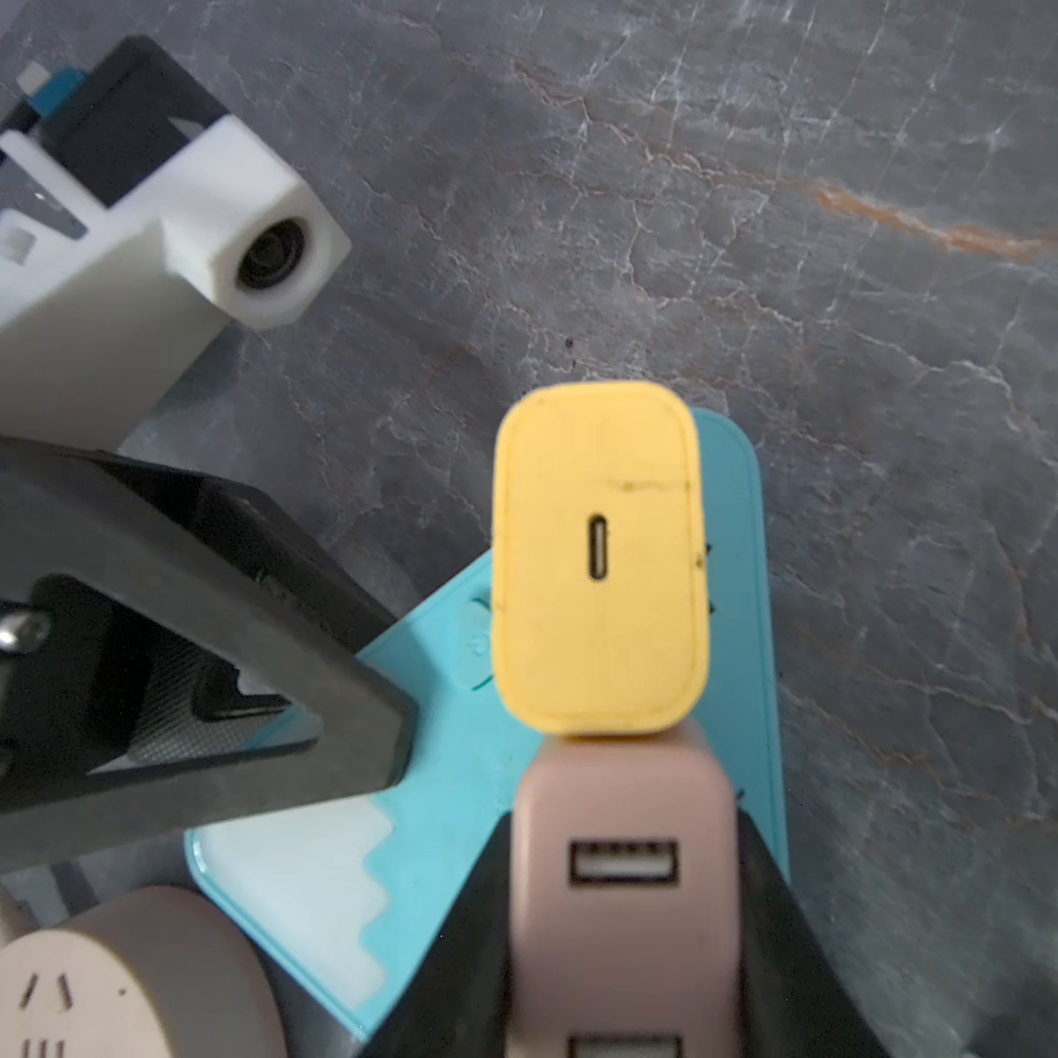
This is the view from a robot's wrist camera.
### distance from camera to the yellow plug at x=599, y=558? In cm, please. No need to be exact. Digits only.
7

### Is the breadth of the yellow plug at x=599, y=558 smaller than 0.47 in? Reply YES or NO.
NO

